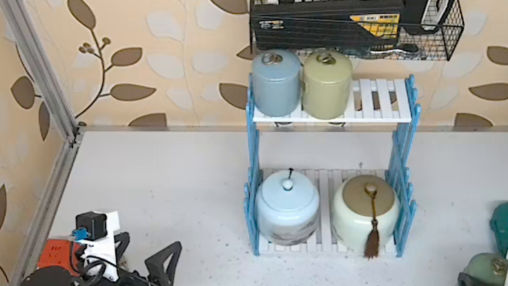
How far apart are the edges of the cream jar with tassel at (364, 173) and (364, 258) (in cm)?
16.1
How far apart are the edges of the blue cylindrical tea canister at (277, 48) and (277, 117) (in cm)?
11.9
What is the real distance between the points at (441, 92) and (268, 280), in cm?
59.5
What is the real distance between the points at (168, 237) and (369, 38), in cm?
55.7
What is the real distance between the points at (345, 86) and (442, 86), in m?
0.436
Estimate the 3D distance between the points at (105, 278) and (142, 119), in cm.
65.3
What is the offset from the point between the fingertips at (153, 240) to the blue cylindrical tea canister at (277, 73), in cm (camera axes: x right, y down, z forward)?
18.5, -26.1, 4.8
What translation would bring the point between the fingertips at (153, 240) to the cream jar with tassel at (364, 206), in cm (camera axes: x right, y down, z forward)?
34.6, -4.3, 17.3
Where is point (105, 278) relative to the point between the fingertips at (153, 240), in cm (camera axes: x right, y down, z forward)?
-3.8, 3.7, -9.7
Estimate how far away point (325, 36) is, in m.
0.865
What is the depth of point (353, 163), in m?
1.167
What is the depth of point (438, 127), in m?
1.255
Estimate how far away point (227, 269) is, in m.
1.000
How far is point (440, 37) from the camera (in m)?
0.945
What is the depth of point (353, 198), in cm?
95.3
